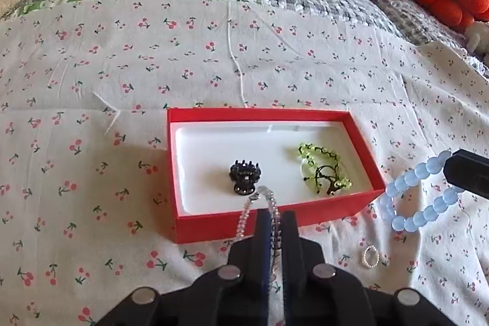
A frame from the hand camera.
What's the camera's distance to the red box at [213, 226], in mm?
about 181 millimetres
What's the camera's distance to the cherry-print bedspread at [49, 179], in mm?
about 180 millimetres
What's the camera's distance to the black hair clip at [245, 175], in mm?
about 201 millimetres
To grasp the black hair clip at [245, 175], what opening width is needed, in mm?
about 22 millimetres
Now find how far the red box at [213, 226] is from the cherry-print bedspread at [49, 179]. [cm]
about 15.7 centimetres
